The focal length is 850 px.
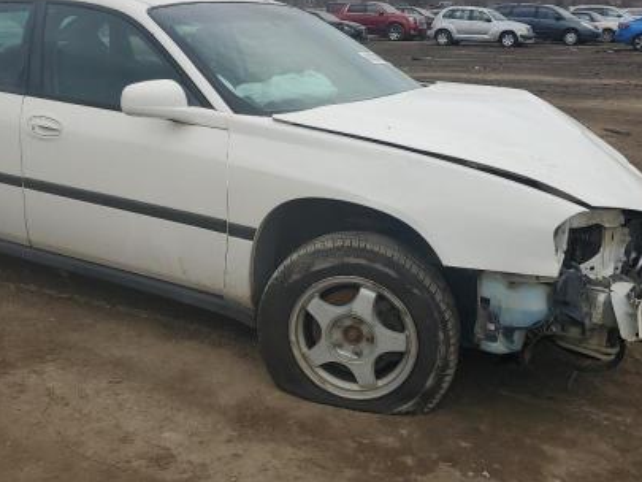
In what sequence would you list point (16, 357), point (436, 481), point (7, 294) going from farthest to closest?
point (7, 294)
point (16, 357)
point (436, 481)

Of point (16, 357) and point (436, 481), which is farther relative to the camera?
point (16, 357)

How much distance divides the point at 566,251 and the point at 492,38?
27.2m

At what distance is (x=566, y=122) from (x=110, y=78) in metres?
2.12

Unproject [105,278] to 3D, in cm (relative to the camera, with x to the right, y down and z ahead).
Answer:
(-103, 18, 400)

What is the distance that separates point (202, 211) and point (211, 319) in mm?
895

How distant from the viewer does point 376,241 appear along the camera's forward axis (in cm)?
325

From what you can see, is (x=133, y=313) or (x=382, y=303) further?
(x=133, y=313)

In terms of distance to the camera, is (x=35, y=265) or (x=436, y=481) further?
(x=35, y=265)

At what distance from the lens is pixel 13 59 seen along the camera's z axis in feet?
13.5

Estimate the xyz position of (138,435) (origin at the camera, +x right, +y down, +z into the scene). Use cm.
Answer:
(-68, 73, 317)

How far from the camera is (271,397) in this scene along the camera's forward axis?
350 centimetres

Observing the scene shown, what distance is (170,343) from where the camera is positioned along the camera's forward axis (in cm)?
397

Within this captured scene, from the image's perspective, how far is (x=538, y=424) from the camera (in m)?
3.43

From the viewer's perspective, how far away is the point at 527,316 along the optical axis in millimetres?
3135

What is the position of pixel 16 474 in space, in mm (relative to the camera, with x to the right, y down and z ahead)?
(-1043, 802, 2863)

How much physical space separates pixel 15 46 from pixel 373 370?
2417 millimetres

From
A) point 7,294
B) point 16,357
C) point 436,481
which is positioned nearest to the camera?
point 436,481

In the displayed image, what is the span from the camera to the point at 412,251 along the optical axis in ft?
10.8

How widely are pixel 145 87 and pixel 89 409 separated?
1.32 meters

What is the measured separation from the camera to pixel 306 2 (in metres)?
69.2

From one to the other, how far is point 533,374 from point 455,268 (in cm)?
87

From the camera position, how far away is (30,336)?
3970 mm
